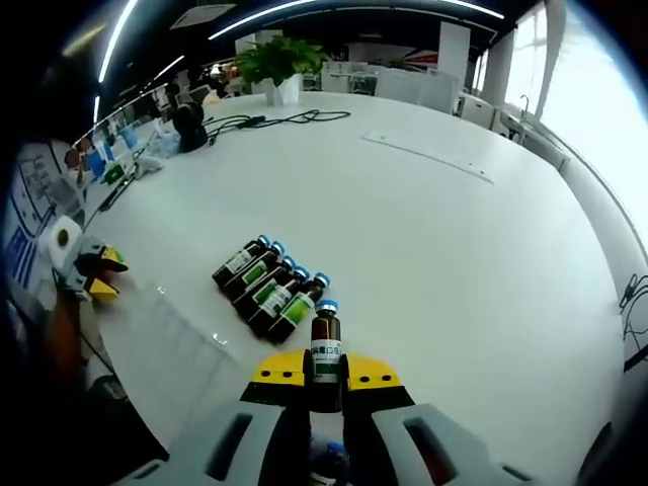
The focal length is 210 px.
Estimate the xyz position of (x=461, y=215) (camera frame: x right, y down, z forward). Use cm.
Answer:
(17.5, -4.6, 25.4)

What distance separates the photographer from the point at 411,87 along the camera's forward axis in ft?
3.16

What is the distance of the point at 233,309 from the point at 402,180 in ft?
0.93

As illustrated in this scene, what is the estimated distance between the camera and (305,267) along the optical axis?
0.20 meters

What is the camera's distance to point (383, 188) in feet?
0.95

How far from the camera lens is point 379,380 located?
76 millimetres

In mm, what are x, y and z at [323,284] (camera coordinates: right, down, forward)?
(-9, 29, 177)

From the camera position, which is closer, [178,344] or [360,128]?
[178,344]

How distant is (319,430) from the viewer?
0.364 ft

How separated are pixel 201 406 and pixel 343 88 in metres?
4.31

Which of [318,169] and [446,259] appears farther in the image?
[318,169]

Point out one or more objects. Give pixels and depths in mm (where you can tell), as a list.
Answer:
- brown medicine bottle (325,350): 102 mm
- potted plant (275,63)
- clear plastic tray (188,329)
- white table (425,253): 213 mm

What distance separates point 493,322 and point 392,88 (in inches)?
55.22

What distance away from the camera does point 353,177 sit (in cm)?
30.7

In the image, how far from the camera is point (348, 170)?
0.32 m

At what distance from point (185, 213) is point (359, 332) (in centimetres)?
29.7

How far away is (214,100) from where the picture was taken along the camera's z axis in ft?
3.43

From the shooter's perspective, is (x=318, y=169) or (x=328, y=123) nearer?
(x=318, y=169)
